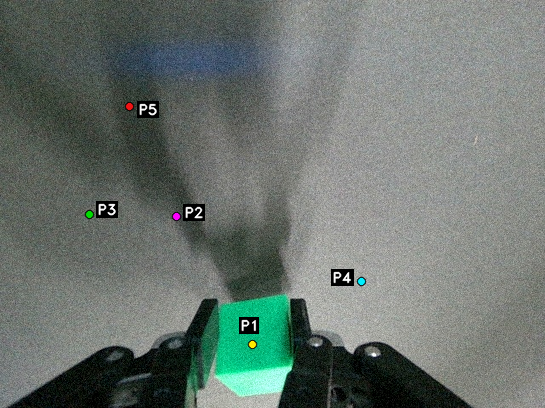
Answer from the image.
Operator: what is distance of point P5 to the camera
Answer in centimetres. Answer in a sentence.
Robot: From the look of it, point P5 is 12.1 cm from the camera.
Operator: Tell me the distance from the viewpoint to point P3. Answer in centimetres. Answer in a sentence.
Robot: Along the camera's viewing axis, point P3 is 14.7 cm out.
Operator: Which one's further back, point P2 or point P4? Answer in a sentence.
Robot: Comparing point P2 with point P4, the object at greater depth is point P4.
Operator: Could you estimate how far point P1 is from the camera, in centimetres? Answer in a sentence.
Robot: The z-distance from the camera to point P1 is 14.0 cm.
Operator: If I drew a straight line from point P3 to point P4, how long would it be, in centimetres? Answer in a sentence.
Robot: The estimated distance from point P4 to point P3 is 14.8 cm.
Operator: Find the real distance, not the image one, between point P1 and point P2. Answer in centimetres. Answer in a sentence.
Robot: The segment joining point P1 and point P2 has a length of 6.7 cm.
